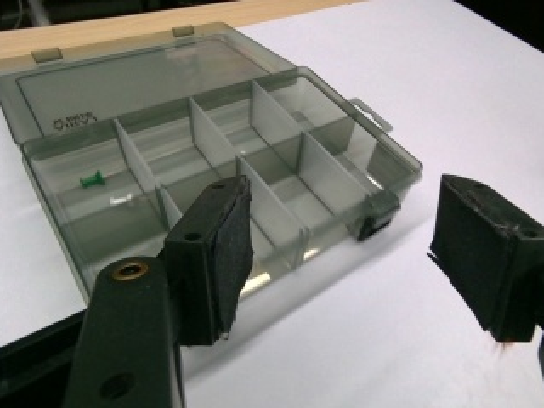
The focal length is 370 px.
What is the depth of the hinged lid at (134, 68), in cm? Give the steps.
Actual span ≈ 20.1 cm
Edge pixels: (2, 103), (249, 39)
Span in pixels = √((249 − 2)² + (103 − 39)²) = 255 px
Distance from the camera = focal length × actual span / span in pixels = 370 × 20.1 / 255 = 29.2 cm
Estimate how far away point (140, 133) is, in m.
0.241
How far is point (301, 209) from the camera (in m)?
0.252
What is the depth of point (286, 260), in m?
0.200
